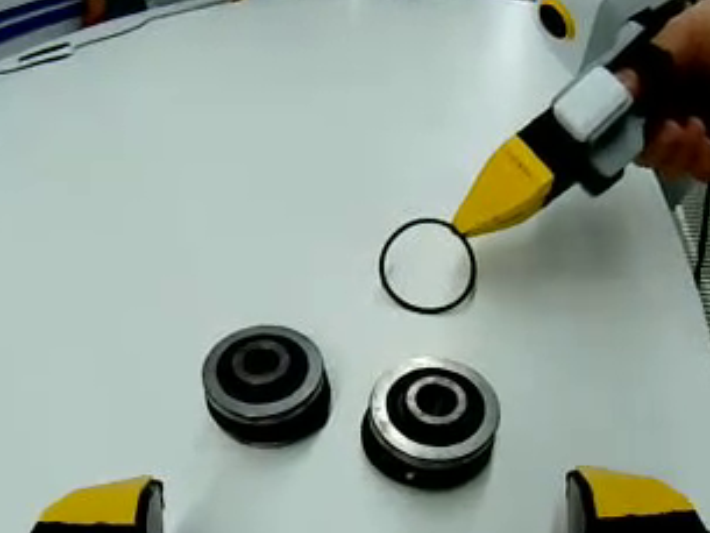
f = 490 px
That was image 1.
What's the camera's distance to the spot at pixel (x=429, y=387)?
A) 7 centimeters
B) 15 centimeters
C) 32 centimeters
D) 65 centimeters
B) 15 centimeters
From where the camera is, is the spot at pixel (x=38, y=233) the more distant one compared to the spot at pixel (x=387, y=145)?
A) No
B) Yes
A) No
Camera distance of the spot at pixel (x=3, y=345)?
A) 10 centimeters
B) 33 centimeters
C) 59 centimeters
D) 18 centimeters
D) 18 centimeters
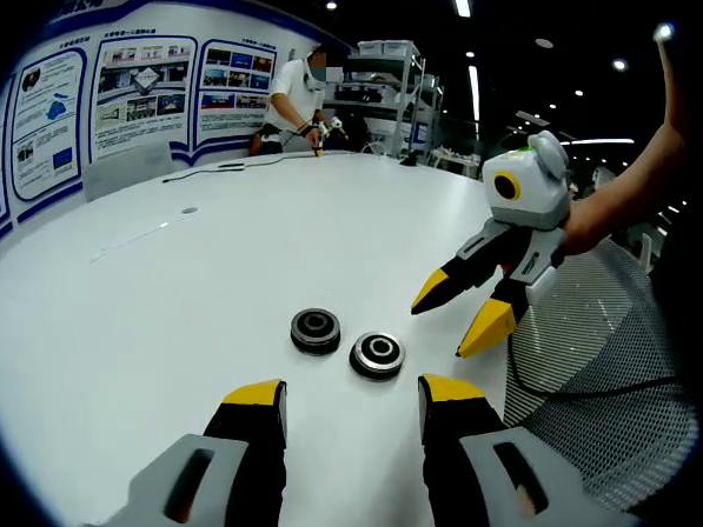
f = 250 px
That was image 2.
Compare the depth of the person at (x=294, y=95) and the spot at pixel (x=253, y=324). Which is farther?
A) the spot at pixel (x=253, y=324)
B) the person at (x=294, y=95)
B) the person at (x=294, y=95)
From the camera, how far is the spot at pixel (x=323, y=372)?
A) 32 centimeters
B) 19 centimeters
B) 19 centimeters
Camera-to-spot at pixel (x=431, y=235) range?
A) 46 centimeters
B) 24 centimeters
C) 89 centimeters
A) 46 centimeters
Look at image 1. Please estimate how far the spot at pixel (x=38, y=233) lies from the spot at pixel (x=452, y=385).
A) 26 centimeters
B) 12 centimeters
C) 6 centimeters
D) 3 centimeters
A) 26 centimeters
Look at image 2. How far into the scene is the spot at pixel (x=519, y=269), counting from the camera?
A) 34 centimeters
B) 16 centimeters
B) 16 centimeters
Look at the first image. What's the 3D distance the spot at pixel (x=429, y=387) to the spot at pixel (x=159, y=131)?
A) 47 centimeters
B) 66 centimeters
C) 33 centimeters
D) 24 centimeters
C) 33 centimeters
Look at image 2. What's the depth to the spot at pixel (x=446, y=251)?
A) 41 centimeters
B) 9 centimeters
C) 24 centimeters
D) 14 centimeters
A) 41 centimeters
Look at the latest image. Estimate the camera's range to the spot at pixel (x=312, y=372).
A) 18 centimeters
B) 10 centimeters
A) 18 centimeters
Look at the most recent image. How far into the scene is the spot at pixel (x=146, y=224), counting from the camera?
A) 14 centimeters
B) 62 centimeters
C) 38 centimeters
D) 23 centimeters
C) 38 centimeters
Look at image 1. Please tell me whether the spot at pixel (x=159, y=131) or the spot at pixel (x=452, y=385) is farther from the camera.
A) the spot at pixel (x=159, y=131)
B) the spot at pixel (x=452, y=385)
A) the spot at pixel (x=159, y=131)
